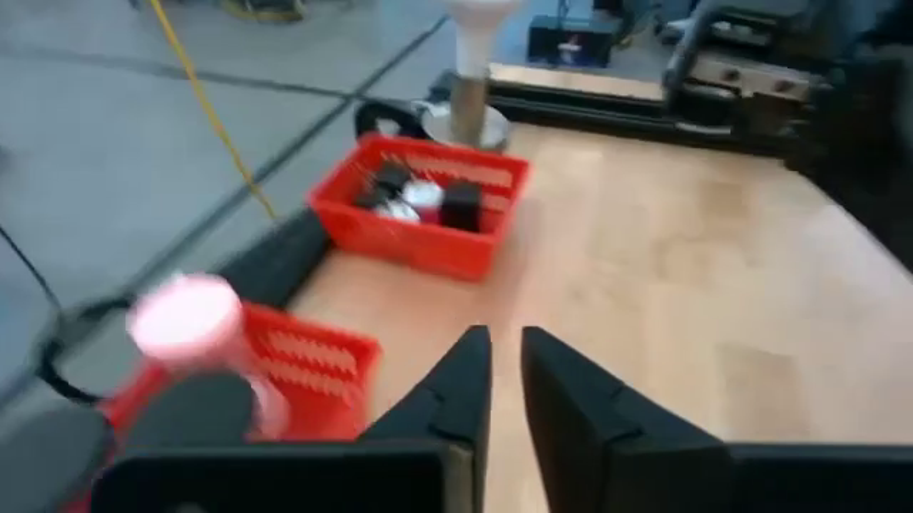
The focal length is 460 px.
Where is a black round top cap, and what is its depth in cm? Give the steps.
Pixel: (197, 415)
Endpoints: (140, 414), (254, 406)
Span in the image = √((254 − 140)² + (414 − 406)²) = 114 px
True span ≈ 4.1 cm
Distance from the camera = focal length × true span ÷ span in the image = 460 × 4.1 ÷ 114 = 16.5 cm
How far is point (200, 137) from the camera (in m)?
2.28
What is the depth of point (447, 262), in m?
0.35
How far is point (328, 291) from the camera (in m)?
0.35
